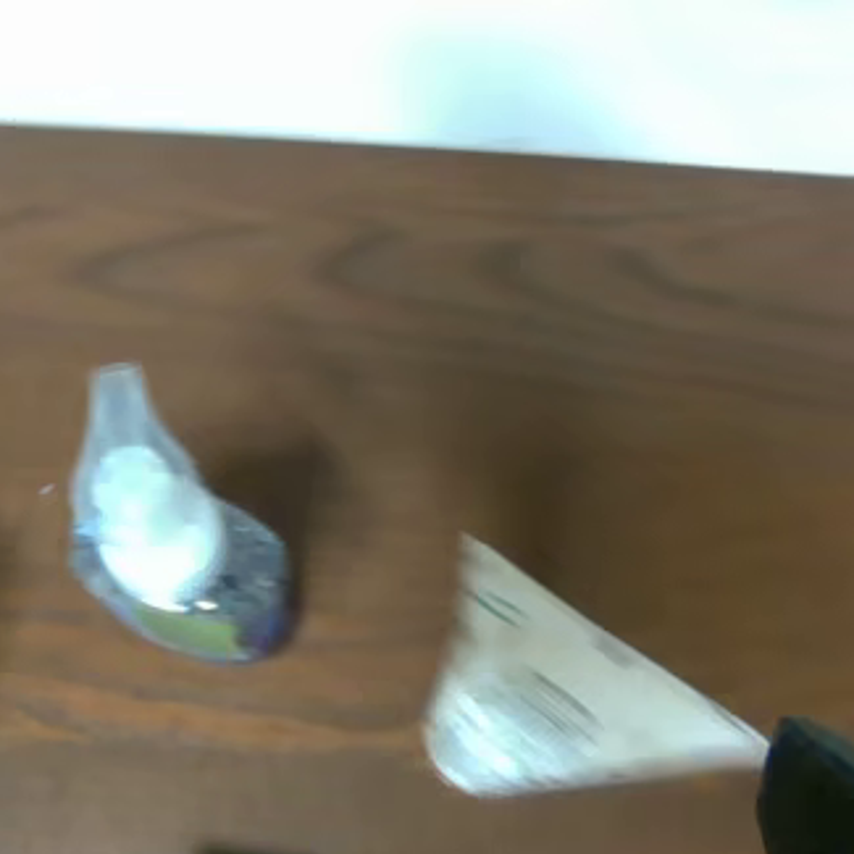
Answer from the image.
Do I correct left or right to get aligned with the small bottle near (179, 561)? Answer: left
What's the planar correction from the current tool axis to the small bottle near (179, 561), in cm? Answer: left 5.5 centimeters, down 7.1 centimeters
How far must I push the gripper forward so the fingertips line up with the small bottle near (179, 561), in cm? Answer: about 16.8 centimeters
